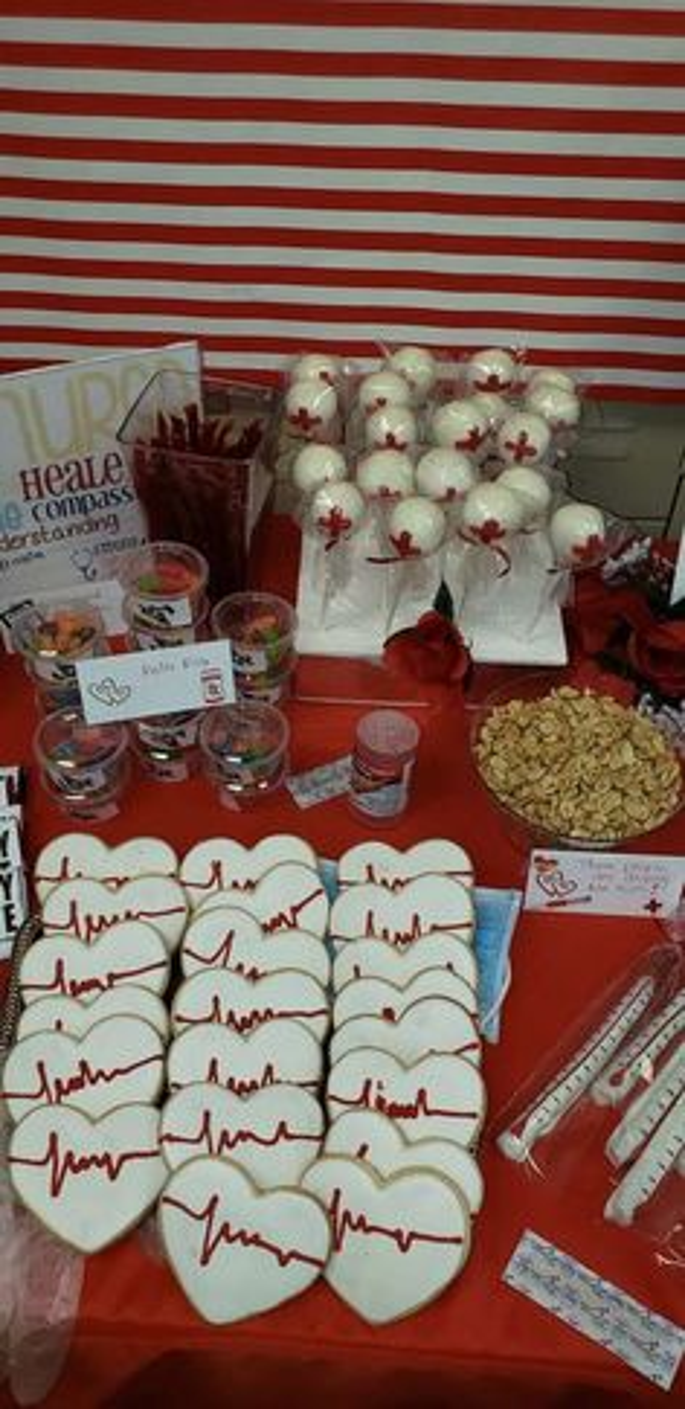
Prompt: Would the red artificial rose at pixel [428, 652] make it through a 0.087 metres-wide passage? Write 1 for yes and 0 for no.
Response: 1

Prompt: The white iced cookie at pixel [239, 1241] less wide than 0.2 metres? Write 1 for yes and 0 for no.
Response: 1

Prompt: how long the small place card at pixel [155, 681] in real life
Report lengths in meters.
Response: ~0.096 metres

